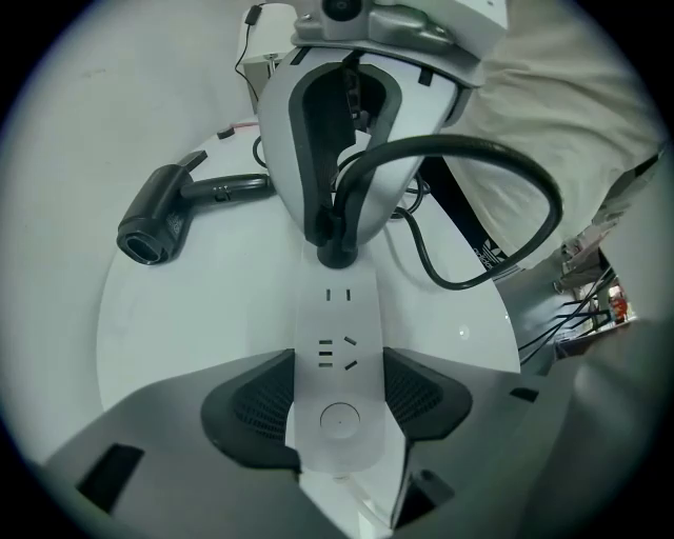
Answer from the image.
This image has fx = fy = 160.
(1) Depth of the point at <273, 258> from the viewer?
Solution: Approx. 14.6 cm
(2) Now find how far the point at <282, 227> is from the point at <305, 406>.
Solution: Approx. 15.8 cm
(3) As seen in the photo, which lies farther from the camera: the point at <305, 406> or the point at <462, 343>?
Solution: The point at <462, 343>
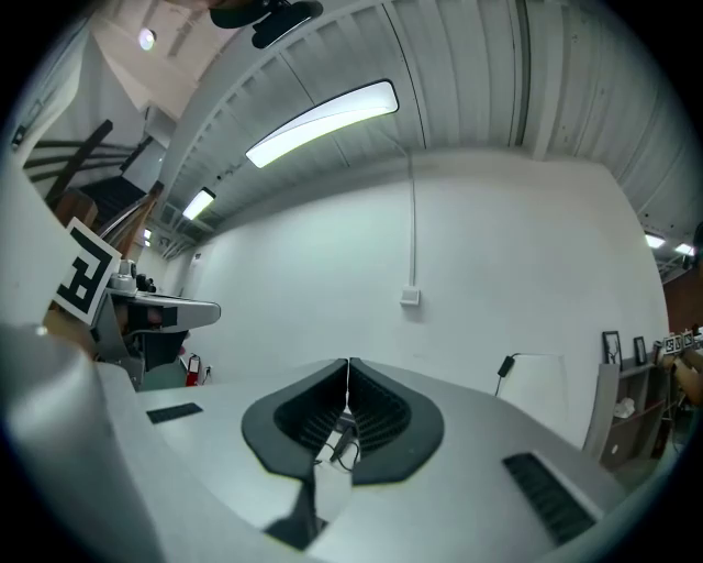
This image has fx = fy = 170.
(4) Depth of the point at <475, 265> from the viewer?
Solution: Approx. 68.9 cm
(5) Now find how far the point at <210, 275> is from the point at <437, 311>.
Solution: Approx. 282.7 cm
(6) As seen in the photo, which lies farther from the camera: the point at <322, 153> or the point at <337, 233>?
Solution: The point at <322, 153>
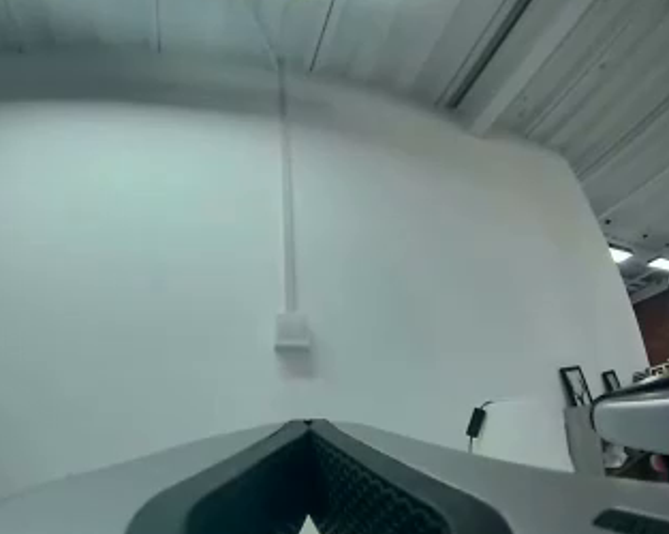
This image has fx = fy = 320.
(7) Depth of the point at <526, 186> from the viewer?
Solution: Approx. 153.4 cm
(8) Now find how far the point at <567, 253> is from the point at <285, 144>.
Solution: Approx. 139.9 cm
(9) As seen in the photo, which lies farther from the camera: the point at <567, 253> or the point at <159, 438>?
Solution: The point at <567, 253>
